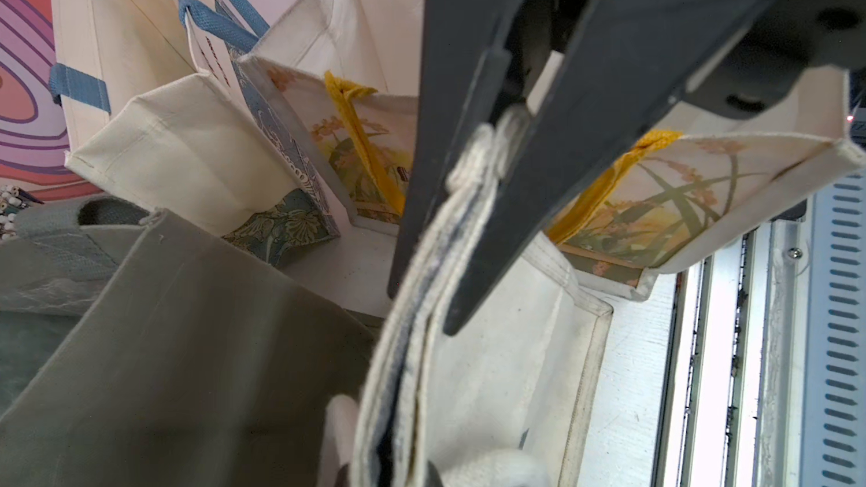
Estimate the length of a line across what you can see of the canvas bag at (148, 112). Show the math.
Actual span ≈ 11.6 cm
Edge pixels: (67, 167), (212, 70)
Span in the image = √((212 - 67)² + (167 - 70)²) = 174 px
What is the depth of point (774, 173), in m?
0.186
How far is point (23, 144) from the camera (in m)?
0.492
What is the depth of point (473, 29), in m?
0.069
